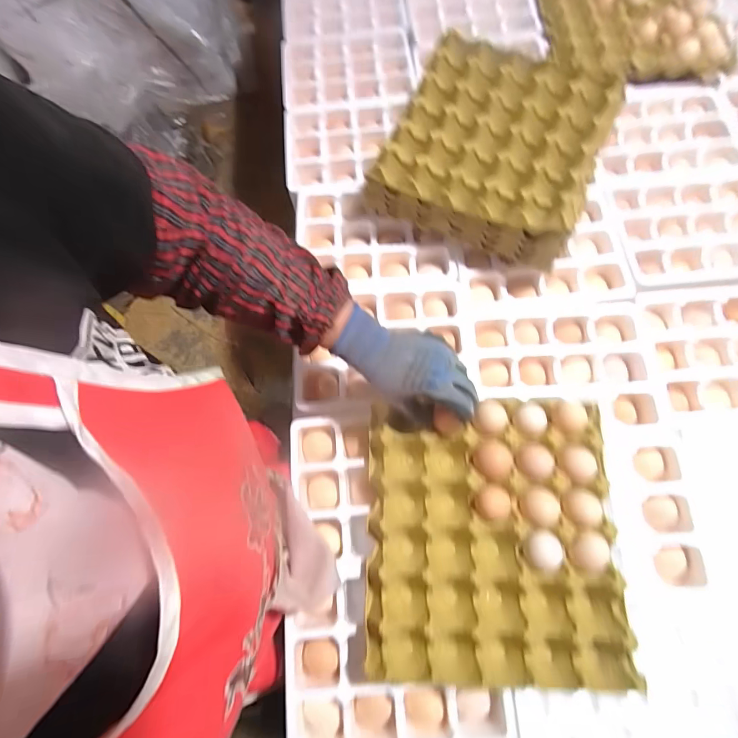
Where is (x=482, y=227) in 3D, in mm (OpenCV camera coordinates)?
(156, -196, 553)

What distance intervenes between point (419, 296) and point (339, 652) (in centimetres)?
47.0

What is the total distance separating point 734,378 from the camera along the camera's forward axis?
54.1 centimetres

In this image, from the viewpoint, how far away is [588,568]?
0.441m

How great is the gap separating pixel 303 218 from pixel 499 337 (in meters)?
0.359

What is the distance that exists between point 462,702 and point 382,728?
95 mm

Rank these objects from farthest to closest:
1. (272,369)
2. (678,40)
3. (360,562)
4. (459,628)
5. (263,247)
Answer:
(272,369), (678,40), (360,562), (459,628), (263,247)

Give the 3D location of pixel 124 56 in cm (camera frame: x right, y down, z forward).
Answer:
(-68.9, -87.9, 112.9)

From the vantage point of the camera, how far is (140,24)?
1068 millimetres

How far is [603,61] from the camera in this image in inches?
27.62

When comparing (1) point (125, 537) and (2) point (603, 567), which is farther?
(2) point (603, 567)

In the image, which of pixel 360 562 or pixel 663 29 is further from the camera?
pixel 663 29

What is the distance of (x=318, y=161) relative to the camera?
0.691 meters

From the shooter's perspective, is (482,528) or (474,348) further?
(474,348)

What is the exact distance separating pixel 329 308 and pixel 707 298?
1.836 ft

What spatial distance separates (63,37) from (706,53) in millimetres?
1491

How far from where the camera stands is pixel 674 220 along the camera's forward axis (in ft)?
2.038

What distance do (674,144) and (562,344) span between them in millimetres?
443

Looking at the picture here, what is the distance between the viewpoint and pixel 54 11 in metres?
1.038

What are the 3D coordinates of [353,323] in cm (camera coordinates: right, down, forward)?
(-1.6, -4.7, 41.9)

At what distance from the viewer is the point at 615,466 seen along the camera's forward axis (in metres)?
0.521

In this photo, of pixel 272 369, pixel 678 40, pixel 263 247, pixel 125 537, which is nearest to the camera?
pixel 125 537

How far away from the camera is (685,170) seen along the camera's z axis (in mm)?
663
